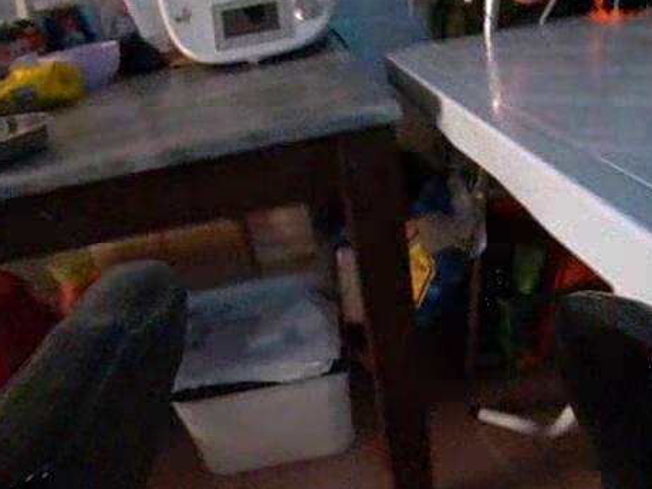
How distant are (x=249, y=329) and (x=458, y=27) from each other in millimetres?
635

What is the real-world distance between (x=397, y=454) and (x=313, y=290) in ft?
1.31

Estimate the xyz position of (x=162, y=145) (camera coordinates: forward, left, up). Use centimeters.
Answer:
(56.9, 15.9, 9.6)

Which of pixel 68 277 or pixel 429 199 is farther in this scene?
pixel 68 277

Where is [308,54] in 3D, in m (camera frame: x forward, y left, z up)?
(0.905, 0.026, 0.294)

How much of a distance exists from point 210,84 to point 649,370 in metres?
0.82

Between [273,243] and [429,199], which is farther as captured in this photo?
[273,243]

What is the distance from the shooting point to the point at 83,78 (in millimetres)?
935

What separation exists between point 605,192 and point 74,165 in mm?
467

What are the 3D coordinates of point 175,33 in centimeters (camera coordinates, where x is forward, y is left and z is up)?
(88.7, 22.8, 32.0)

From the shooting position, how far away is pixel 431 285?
96.3 centimetres

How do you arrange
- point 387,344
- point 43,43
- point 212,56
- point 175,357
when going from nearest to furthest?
point 175,357
point 387,344
point 212,56
point 43,43

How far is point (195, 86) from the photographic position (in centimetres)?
83.6

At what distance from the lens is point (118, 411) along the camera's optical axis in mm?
70

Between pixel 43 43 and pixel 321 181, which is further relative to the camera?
pixel 43 43

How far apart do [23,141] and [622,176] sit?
0.56 meters

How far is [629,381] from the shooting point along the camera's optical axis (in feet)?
0.26

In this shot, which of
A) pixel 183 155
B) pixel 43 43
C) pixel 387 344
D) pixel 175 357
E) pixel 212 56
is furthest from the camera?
pixel 43 43

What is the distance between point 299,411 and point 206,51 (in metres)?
0.62

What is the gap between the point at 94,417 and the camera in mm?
64

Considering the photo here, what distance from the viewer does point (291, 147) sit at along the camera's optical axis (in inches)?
22.28

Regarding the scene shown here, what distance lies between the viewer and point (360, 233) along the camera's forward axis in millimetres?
633

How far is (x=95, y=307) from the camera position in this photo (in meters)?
0.08
